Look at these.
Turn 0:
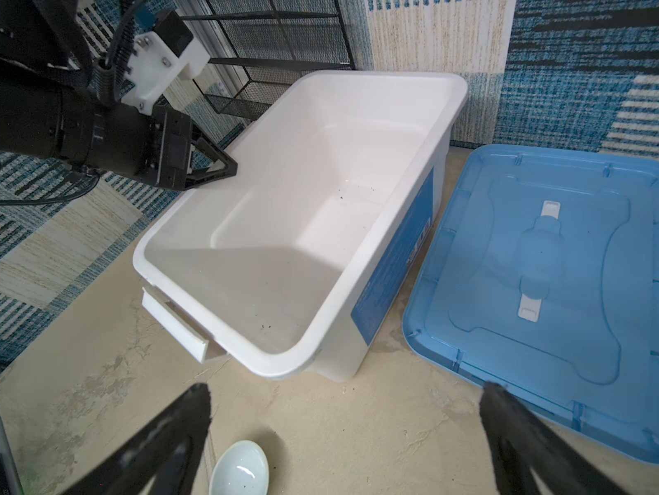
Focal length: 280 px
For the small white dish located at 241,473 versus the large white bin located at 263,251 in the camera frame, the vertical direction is down.
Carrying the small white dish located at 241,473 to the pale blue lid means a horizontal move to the right in the frame.
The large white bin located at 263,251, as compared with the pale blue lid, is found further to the left in the image.
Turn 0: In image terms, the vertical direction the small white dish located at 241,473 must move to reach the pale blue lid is up.
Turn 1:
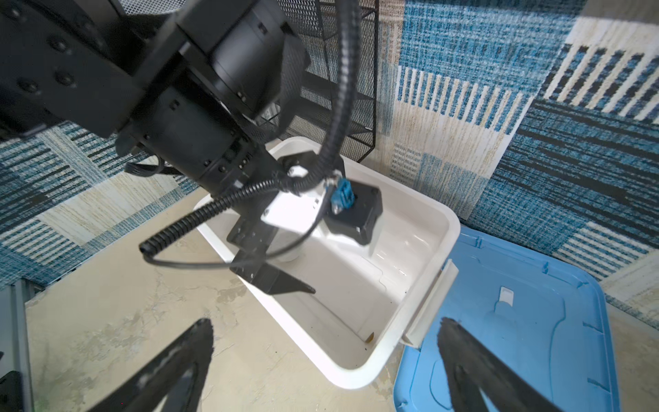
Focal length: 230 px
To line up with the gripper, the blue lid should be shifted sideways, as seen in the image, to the left.
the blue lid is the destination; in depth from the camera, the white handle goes farther
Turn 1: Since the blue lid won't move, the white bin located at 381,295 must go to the right in the image to meet it.
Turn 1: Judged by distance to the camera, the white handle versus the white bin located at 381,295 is closer.
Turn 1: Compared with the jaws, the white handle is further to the right in the image.
